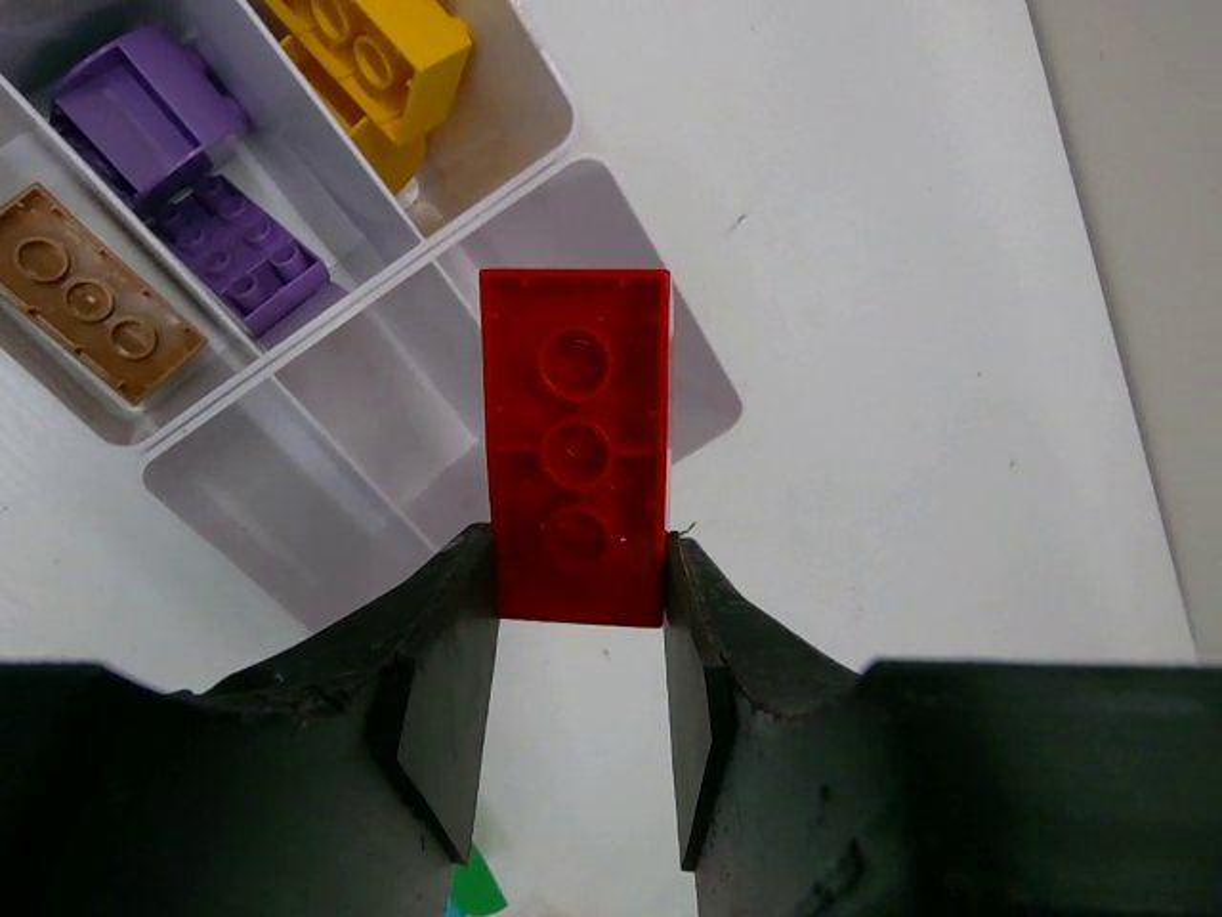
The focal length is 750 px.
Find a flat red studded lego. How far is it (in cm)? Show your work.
Pixel: (573, 440)
Opposite edges: (571, 620), (576, 269)
Span in pixels = √((576 − 571)² + (620 − 269)²) = 351 px
Real span ≈ 6.4 cm
Depth = focal length × real span / span in pixels = 750 × 6.4 / 351 = 13.7 cm
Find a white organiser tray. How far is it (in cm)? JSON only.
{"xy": [245, 488], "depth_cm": 28.6}
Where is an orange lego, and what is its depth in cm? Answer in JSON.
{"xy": [86, 287], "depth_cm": 23.4}
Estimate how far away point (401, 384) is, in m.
0.309
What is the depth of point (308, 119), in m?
0.192
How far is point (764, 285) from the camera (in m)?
0.398
